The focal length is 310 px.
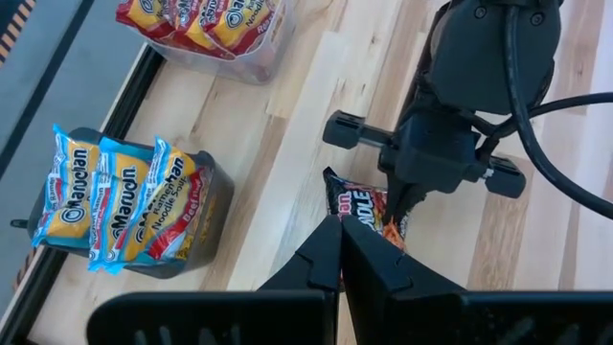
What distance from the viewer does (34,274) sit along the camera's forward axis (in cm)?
39.6

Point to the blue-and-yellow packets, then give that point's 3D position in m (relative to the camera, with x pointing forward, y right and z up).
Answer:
(114, 200), at (0.317, -0.201, -0.026)

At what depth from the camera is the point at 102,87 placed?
1477 mm

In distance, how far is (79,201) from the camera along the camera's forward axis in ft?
1.125

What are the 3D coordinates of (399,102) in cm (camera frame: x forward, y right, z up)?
(41.4, 12.1, 9.7)

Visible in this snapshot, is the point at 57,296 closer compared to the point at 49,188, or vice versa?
the point at 49,188

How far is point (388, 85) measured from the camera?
0.422m

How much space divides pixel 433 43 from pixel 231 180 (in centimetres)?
28.8

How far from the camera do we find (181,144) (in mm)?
436

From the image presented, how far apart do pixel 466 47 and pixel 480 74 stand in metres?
0.018

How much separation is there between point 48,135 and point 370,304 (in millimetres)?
1869

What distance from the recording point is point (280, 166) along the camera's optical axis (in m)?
0.410

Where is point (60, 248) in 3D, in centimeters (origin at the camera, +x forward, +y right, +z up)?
(32.8, -26.6, -7.9)

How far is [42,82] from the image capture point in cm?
153.2

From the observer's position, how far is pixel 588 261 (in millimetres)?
338

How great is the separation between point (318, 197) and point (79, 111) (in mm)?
1572

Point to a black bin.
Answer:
(216, 214)

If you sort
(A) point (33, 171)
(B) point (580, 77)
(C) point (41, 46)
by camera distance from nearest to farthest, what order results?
(B) point (580, 77) → (A) point (33, 171) → (C) point (41, 46)

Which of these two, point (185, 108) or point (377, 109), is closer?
point (377, 109)
